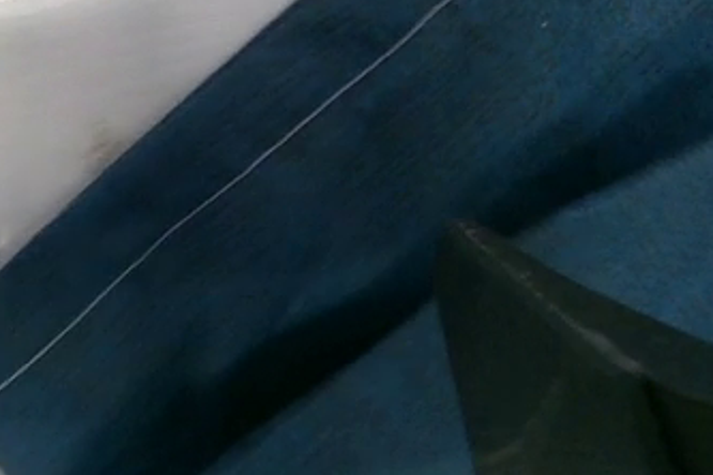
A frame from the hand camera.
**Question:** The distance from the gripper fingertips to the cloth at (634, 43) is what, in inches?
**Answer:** Around 4.1 inches, I'd say.

